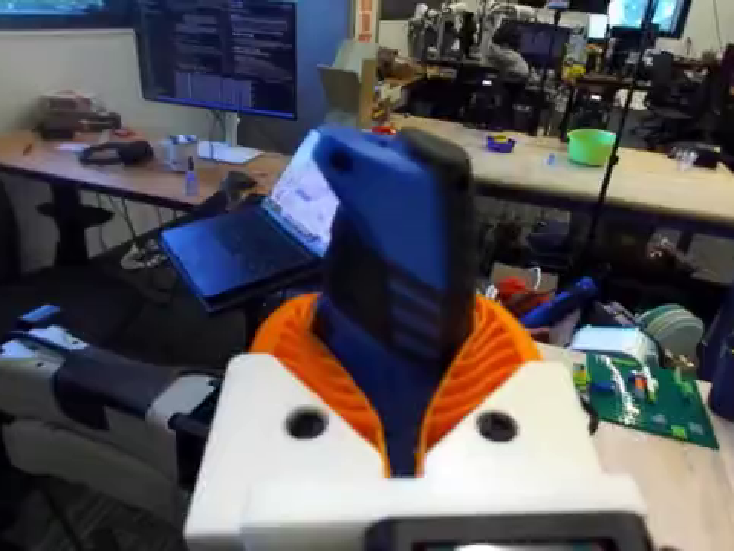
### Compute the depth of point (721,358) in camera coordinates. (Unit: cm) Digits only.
75.5

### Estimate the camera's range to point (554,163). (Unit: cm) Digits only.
237.1

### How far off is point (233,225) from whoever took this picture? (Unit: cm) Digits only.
122.1

